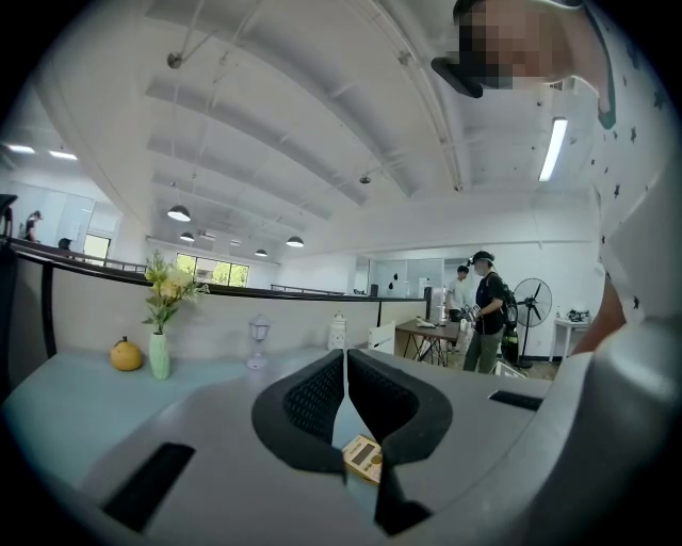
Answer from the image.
the camera and the surface at (204, 332) more than 0.2m apart?
[a] Yes [b] No
[a]

Is the surface at (292, 167) at a shallower depth than the surface at (302, 259)?
[a] Yes [b] No
[a]

In this photo, does the surface at (464, 220) lie less than 1m from the point the shot was taken from?
[a] Yes [b] No
[b]

Taking depth into account, what's the distance between the surface at (464, 220) and the surface at (326, 191)?
[a] 3.26m [b] 1.66m
[a]

Find the depth of the surface at (433, 227).
[a] 3.27m [b] 1.90m [c] 5.63m [d] 9.69m
[a]

How far do you reckon the surface at (302, 259) is from the surface at (317, 235)?
[a] 0.62m [b] 1.04m
[b]

Compute the depth of the surface at (317, 235) in camera coordinates.
[a] 5.60m [b] 3.34m
[a]

